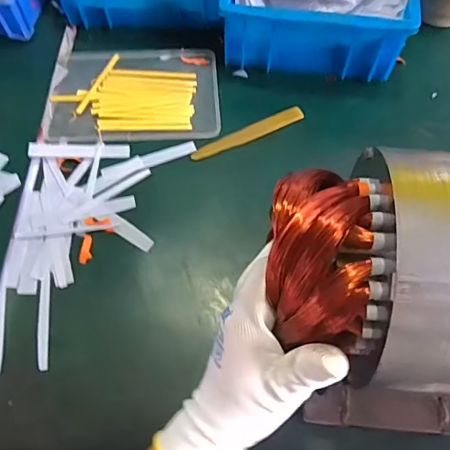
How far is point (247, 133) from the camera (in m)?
0.48
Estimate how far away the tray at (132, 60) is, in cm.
50.2
